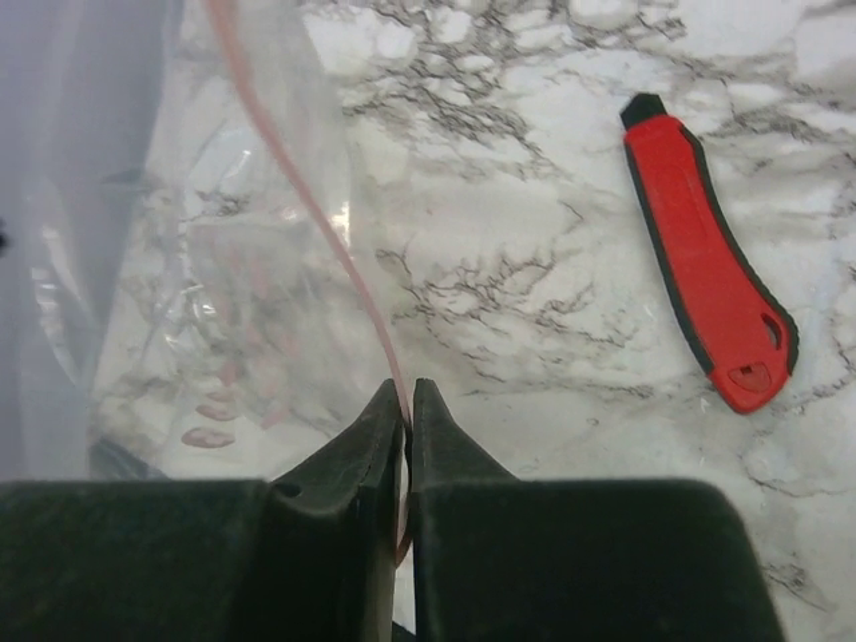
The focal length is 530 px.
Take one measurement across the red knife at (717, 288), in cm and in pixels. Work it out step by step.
Physical size: about 15.4 cm
Edges: (623, 109), (773, 394)
Apparent size = sqrt((773 - 623)^2 + (394 - 109)^2) = 322 px
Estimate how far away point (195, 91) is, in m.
0.425
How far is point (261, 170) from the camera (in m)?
0.389
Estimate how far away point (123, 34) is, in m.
0.449
